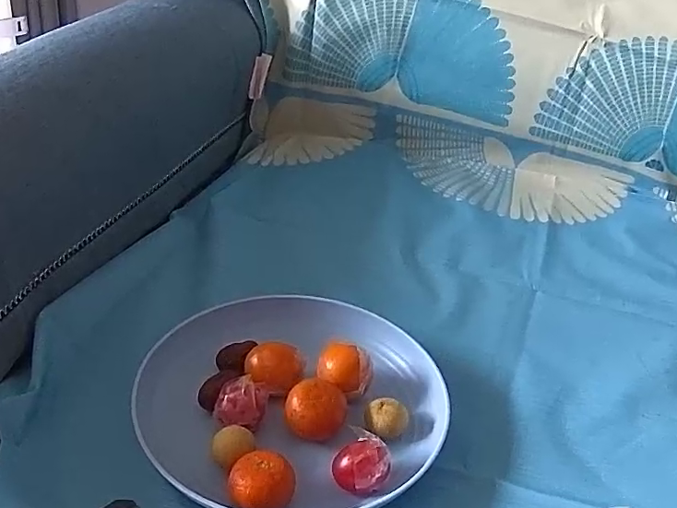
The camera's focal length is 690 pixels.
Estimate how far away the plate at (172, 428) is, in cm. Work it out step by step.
Physical span ≈ 19.5 cm
Edge pixels: (132, 411), (449, 411)
Span in the image = 449 - 132 = 317 px
Distance from the camera = focal length × physical span / span in the image = 690 × 19.5 / 317 = 42.4 cm
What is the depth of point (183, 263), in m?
0.558
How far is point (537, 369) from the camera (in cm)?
49.9
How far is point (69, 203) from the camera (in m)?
0.486
